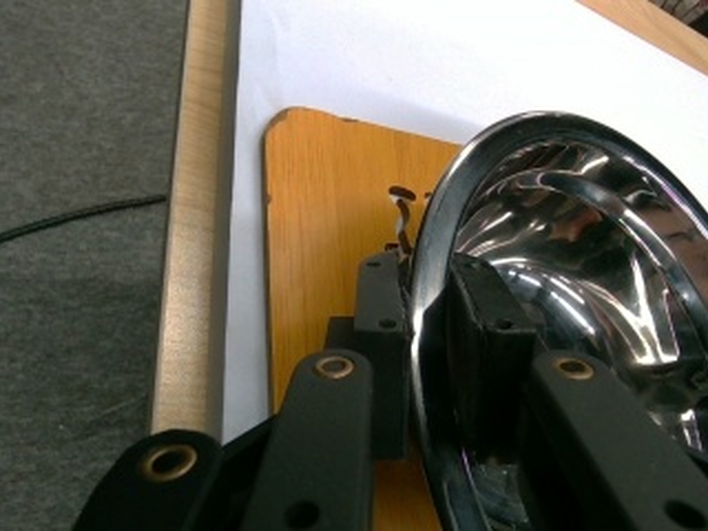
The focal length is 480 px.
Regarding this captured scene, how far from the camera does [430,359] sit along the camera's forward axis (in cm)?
8.9

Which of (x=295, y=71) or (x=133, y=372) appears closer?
(x=295, y=71)

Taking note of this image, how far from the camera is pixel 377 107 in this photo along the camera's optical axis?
0.166 metres

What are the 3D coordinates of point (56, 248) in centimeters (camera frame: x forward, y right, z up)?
(75.3, -45.1, 2.5)

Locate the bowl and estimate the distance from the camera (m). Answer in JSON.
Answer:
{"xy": [596, 275], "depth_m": 0.170}

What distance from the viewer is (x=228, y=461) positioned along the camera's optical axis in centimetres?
6.2

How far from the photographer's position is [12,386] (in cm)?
67.9

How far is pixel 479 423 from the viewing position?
79 mm

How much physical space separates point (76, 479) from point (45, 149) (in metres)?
0.503

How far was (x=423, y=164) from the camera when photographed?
0.160 m

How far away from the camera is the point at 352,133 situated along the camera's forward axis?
0.495ft

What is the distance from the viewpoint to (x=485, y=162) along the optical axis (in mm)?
120

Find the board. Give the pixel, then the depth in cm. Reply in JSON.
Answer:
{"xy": [321, 189], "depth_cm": 14.0}

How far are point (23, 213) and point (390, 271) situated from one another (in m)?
0.822

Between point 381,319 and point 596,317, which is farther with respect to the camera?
point 596,317

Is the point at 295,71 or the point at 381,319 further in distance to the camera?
the point at 295,71

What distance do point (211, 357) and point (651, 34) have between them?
0.412m

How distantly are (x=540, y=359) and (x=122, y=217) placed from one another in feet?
2.765

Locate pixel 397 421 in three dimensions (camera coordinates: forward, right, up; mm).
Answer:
(79, 7, -26)
